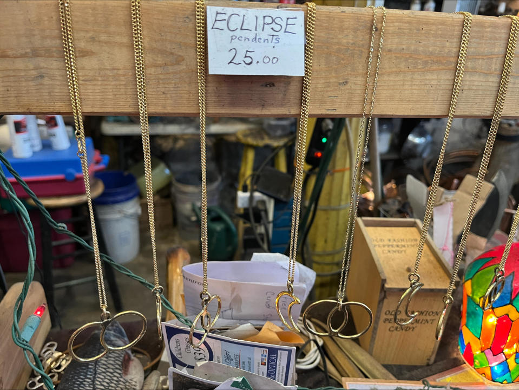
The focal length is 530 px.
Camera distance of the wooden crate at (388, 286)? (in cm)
Around 52.1 centimeters.
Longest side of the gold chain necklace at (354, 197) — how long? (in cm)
29.2 centimeters.
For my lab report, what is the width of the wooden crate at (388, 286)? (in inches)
I'd put it at 4.2 inches.
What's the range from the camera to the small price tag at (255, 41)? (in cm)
The depth is 38.4 centimeters.
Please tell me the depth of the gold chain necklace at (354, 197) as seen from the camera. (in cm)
Approximately 48.6 centimeters.
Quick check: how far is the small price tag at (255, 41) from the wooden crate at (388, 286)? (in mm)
They're about 276 millimeters apart.
